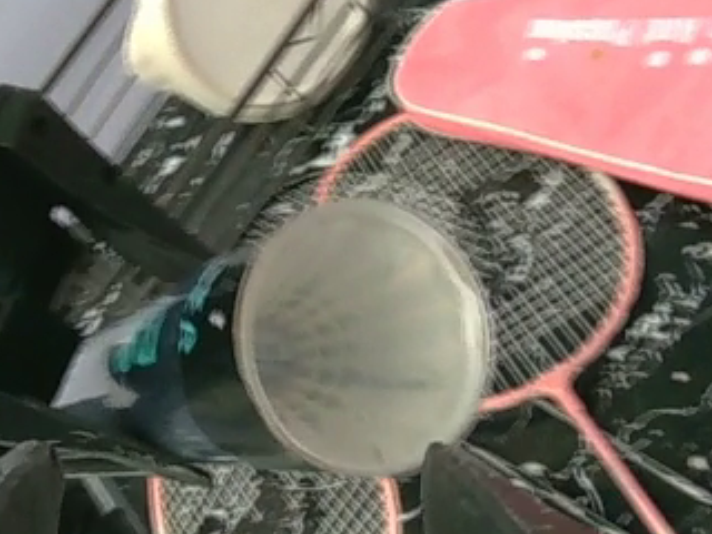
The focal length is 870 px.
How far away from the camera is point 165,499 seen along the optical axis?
2.110 ft

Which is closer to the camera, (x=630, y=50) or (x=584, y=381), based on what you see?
(x=584, y=381)

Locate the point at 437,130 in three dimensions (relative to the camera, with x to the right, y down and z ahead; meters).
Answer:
(0.055, -0.094, 0.628)

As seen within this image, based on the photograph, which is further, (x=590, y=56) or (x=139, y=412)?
(x=590, y=56)

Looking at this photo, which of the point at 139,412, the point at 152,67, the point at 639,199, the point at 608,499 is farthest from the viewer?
the point at 152,67

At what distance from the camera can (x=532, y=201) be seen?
1.925ft

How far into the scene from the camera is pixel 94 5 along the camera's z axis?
80.2 cm

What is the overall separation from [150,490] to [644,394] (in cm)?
36.9

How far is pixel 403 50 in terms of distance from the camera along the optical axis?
65.2 centimetres

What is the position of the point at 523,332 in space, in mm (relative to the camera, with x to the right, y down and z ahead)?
(101, 41, 543)

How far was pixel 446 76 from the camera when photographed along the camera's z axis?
2.043ft

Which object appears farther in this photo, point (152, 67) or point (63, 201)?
point (152, 67)

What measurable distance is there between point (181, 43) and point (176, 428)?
45.3 cm

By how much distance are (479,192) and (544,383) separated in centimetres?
15.5

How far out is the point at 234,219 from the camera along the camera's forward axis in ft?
2.396

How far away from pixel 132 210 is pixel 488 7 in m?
0.416

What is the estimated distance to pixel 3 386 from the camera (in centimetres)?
26.9

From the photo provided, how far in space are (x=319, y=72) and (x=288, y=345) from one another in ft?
1.676

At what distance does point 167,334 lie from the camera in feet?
0.800

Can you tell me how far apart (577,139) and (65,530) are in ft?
1.598

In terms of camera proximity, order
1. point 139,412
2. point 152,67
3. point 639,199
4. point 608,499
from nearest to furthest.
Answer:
point 139,412, point 608,499, point 639,199, point 152,67

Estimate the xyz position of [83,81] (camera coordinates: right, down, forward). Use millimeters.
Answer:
(-257, -175, 814)

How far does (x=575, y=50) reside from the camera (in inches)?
23.11
